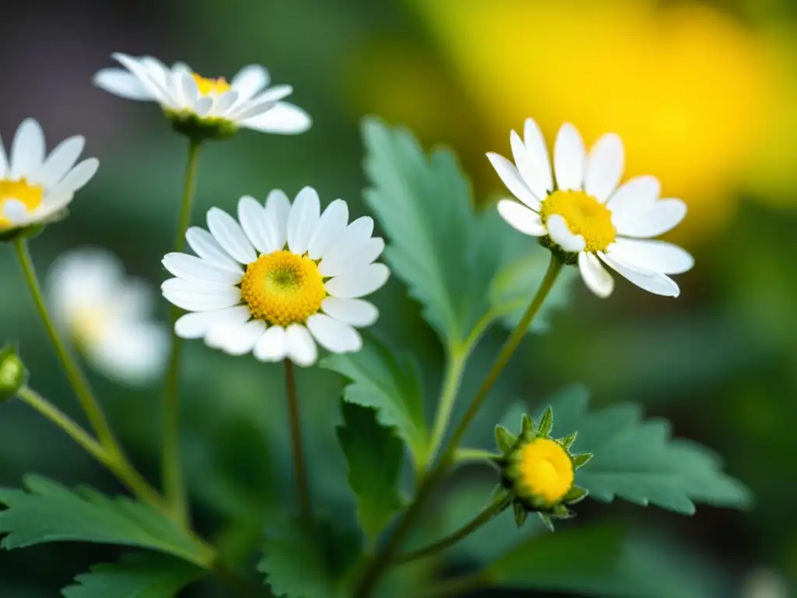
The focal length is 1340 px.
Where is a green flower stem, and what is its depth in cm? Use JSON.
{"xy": [174, 365], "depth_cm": 15.1}
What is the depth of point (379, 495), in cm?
14.4
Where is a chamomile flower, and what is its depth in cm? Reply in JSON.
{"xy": [278, 278], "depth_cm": 13.1}
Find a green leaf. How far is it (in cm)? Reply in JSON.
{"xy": [642, 458], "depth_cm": 15.1}
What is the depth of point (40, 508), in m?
0.138
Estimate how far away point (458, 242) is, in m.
0.163
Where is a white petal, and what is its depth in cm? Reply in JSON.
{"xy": [653, 255], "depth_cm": 14.3}
